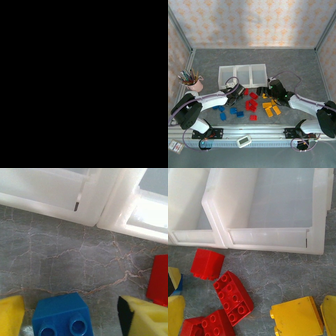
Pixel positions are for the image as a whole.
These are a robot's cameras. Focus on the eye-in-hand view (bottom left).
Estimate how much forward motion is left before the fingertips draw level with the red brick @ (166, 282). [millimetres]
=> 15 millimetres forward.
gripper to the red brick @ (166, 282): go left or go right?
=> Right, as far as I can tell.
